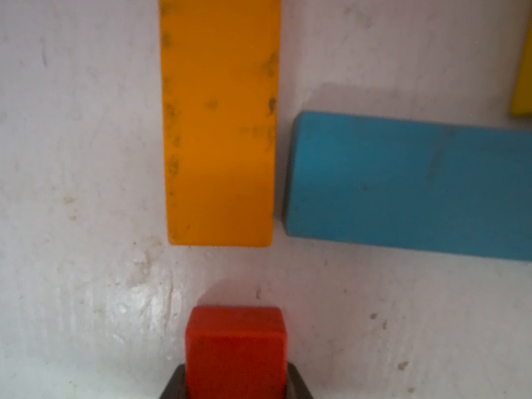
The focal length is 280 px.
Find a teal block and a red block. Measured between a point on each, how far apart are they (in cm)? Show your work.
Teal block: at (472, 190), depth: about 6.9 cm
Red block: at (236, 338), depth: about 7.9 cm
Offset across the image: about 7.0 cm
Depth offset = 7.9 - 6.9 = 1.0 cm
Distance = sqrt(offset across the image^2 + depth offset^2) = sqrt(7.0^2 + 1.0^2) = 7.1 cm
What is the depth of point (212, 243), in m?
0.07
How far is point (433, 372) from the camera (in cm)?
9.5
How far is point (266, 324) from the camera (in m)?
0.08
